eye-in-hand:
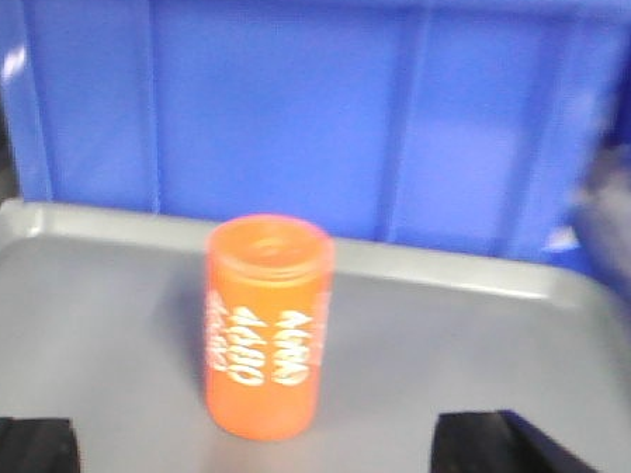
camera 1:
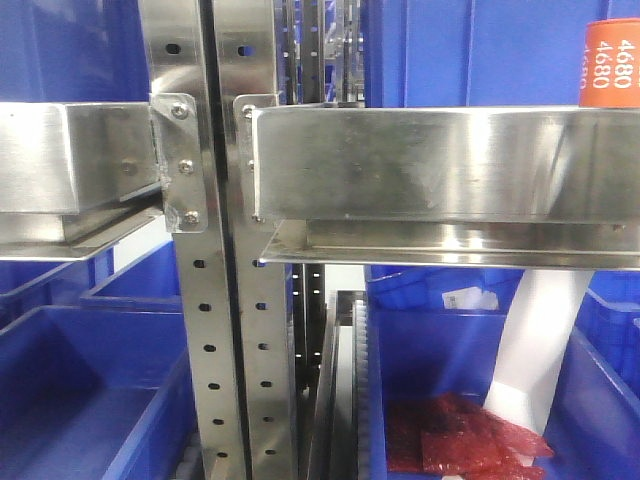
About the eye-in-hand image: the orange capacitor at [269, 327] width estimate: 4.6 centimetres
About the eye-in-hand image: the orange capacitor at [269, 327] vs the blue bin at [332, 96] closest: The orange capacitor
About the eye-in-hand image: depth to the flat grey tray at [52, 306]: 35.4 centimetres
